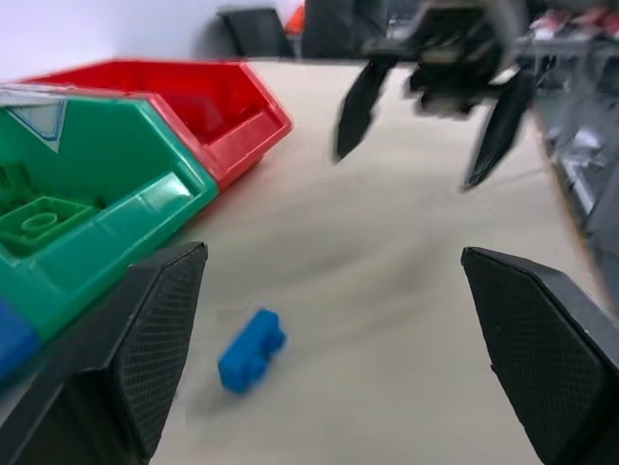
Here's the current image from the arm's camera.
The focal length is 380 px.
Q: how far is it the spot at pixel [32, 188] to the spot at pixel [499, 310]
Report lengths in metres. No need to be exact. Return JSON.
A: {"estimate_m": 0.32}
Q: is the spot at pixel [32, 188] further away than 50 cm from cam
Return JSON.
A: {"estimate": false}
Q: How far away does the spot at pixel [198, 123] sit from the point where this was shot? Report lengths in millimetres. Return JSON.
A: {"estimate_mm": 363}
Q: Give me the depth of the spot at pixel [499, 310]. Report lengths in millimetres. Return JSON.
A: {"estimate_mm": 83}
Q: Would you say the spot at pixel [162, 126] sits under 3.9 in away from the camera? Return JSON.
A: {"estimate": false}
